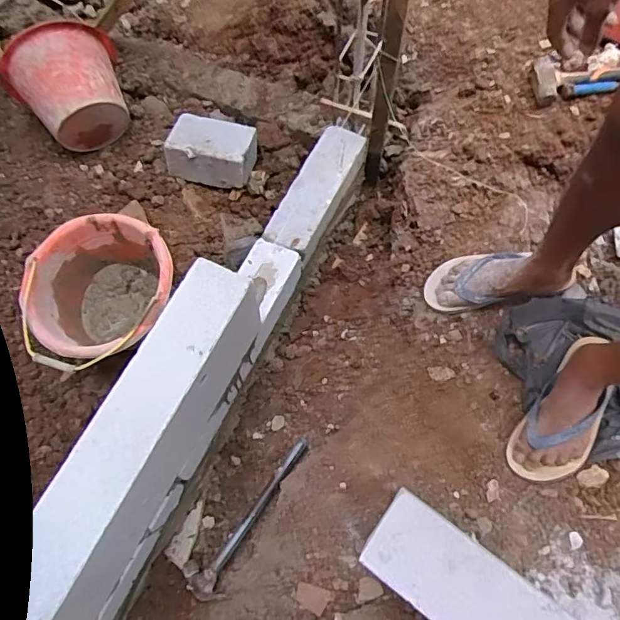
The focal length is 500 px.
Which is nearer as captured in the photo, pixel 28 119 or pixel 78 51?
pixel 78 51

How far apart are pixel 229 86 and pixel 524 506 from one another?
4.095 ft

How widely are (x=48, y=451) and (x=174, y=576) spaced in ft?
1.175

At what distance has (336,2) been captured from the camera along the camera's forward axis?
4.400ft

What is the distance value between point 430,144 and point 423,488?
75.0cm

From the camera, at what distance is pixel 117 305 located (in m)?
1.093

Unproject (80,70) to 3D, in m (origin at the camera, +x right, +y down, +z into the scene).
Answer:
(-0.528, -0.551, 1.141)

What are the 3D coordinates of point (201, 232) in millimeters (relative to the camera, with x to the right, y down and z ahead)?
(-267, -190, 1215)

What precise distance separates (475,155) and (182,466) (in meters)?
0.860

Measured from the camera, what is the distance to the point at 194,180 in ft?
4.139

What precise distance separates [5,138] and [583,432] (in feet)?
4.901

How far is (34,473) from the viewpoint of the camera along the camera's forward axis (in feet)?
3.254

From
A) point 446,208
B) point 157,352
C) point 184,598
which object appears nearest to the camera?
point 157,352

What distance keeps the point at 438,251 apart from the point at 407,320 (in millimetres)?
158

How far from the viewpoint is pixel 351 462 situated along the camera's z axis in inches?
33.45

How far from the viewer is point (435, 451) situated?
2.748ft

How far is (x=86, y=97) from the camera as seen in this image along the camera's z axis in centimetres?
112.3

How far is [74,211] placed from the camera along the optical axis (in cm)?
127.9

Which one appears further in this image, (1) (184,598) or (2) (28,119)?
(2) (28,119)

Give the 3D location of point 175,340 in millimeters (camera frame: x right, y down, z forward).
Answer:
(-201, 46, 742)

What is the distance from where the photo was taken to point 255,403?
1.057 metres

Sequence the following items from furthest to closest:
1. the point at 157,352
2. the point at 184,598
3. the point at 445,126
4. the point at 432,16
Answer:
the point at 432,16
the point at 445,126
the point at 184,598
the point at 157,352

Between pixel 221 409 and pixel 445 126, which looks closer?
pixel 221 409
